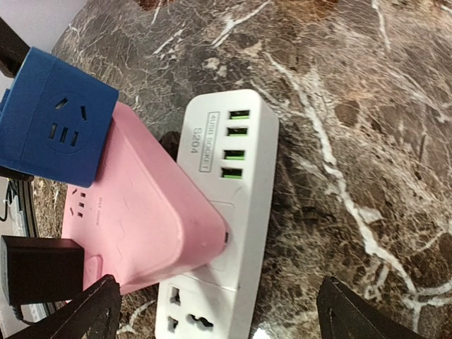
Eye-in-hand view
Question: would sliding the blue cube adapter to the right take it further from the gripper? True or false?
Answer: False.

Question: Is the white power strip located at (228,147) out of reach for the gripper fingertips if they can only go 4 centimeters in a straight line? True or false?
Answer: True.

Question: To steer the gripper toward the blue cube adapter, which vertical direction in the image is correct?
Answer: Up.

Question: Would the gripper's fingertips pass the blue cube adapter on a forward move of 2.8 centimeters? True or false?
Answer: False.

